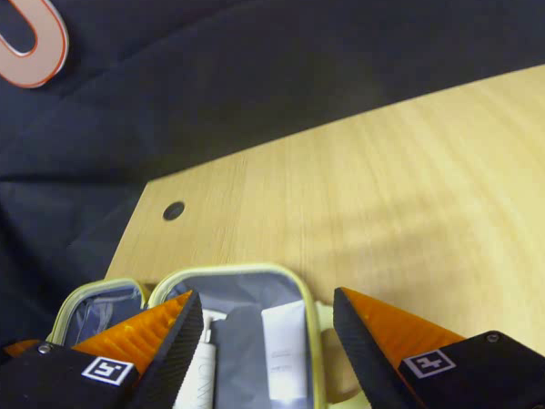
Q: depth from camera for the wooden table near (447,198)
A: It's about 34.8 cm away.
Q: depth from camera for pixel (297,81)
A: It's about 43.4 cm away.
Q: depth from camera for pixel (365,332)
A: It's about 10.6 cm away.
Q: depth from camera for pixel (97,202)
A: It's about 65.7 cm away.
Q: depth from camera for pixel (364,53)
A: It's about 38.7 cm away.
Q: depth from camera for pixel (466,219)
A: It's about 31.8 cm away.
